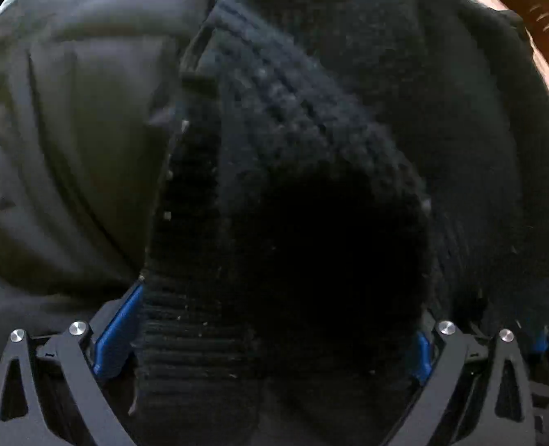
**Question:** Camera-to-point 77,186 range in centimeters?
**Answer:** 10.3

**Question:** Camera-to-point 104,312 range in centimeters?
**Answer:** 7.1

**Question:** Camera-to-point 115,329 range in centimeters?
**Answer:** 6.7

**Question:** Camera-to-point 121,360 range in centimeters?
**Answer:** 6.6

